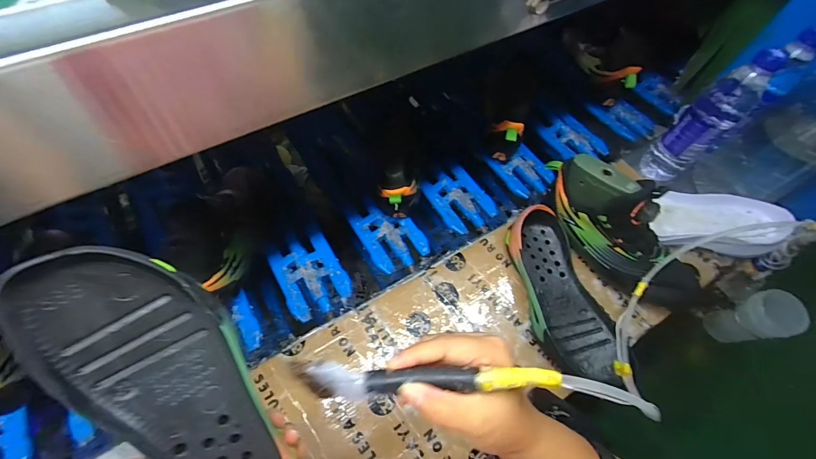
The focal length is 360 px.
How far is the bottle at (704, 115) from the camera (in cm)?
54.9
